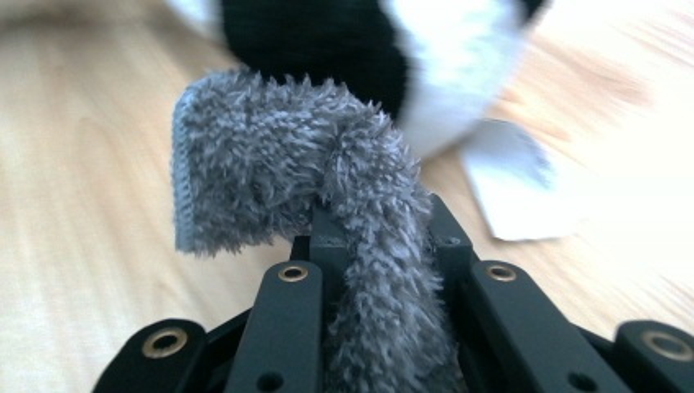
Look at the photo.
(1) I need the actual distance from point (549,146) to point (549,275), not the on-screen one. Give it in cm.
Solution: 7.7 cm
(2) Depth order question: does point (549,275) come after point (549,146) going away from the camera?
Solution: Nope
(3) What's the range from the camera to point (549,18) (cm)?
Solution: 25.5 cm
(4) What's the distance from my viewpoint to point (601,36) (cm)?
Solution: 24.4 cm
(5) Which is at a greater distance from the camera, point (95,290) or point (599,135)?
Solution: Point (599,135)
